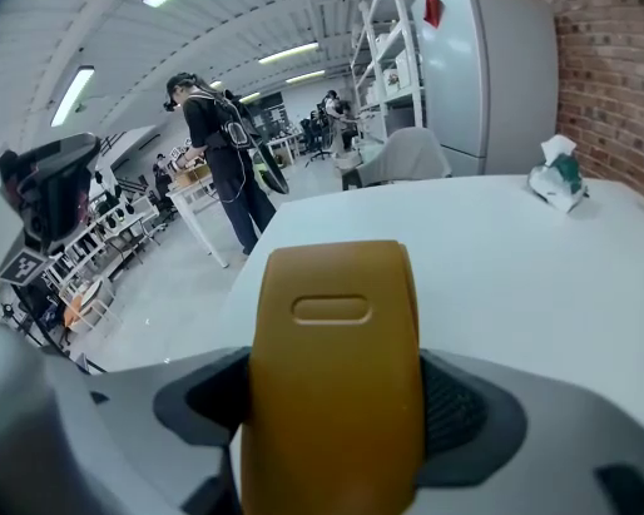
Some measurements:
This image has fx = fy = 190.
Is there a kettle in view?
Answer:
no
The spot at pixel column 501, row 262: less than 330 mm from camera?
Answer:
yes
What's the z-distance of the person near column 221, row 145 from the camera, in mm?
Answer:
1021 mm
